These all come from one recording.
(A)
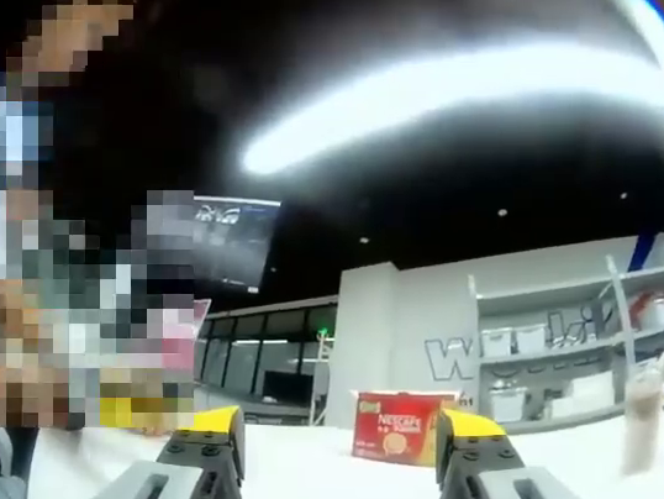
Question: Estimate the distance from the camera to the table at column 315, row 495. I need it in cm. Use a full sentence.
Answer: The table at column 315, row 495 appears at a camera distance of 23 cm.

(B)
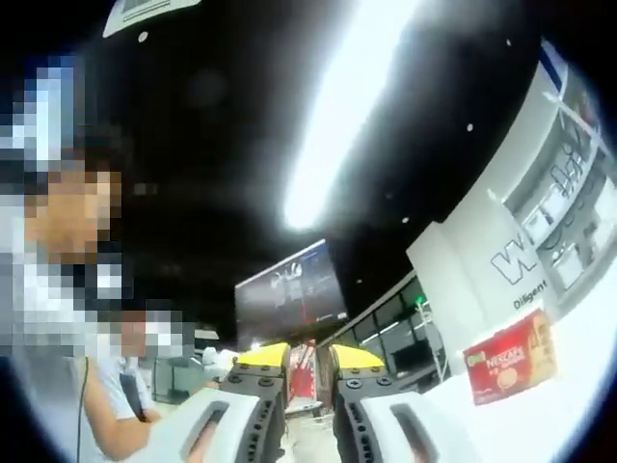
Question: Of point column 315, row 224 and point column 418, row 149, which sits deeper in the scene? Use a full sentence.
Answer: Of point column 315, row 224 and point column 418, row 149, the one with the larger depth is point column 315, row 224.

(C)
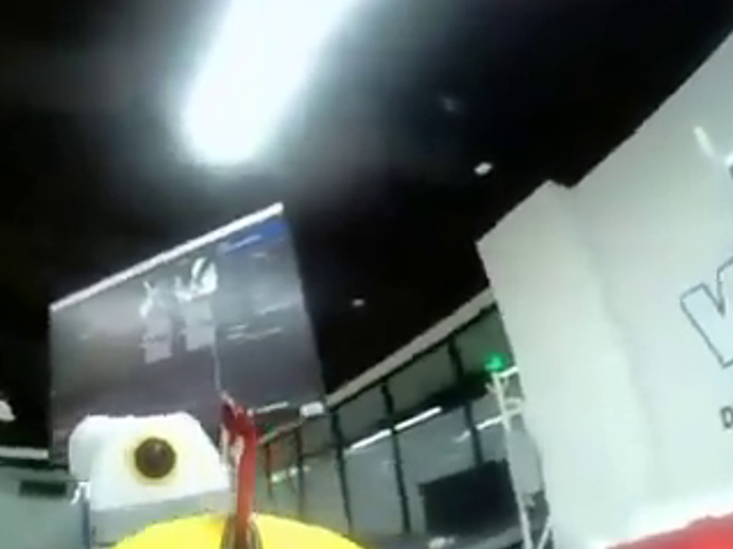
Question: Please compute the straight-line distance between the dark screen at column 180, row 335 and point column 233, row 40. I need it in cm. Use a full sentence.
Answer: Point column 233, row 40 lies at a distance from the dark screen at column 180, row 335 of about 133 cm.

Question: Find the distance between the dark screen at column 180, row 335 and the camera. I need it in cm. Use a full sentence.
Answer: Looking through the camera, the dark screen at column 180, row 335 is about 77 cm away.

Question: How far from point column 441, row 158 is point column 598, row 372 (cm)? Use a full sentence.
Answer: The segment joining point column 598, row 372 and point column 441, row 158 has a length of 144 cm.

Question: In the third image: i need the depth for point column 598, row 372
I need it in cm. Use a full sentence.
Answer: The range from the camera to point column 598, row 372 is 245 cm.

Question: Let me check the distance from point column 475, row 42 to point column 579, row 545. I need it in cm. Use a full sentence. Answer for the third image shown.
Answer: distance from point column 475, row 42 to point column 579, row 545 is roughly 261 cm

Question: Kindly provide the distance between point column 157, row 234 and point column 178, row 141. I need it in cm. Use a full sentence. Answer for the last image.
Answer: The 3D distance between point column 157, row 234 and point column 178, row 141 comes to 68 cm.

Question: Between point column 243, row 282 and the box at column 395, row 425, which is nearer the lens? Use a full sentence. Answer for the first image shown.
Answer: Of the box at column 395, row 425 and point column 243, row 282, the lower depth value goes to the box at column 395, row 425.

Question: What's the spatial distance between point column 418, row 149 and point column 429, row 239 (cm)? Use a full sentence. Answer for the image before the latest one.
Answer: The distance of point column 418, row 149 from point column 429, row 239 is about 140 cm.

